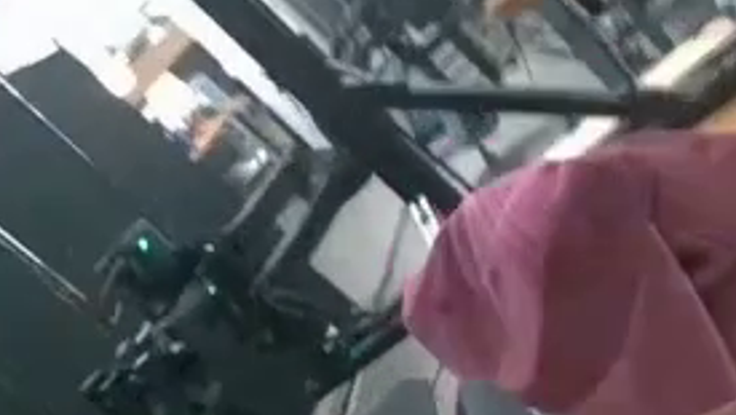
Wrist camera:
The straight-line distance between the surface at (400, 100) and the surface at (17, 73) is 259.7 cm.
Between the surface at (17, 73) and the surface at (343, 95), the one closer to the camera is the surface at (343, 95).
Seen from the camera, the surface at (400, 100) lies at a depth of 79.1 cm.
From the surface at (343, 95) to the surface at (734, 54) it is 33.3 cm.
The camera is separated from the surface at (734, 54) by 64.7 cm.
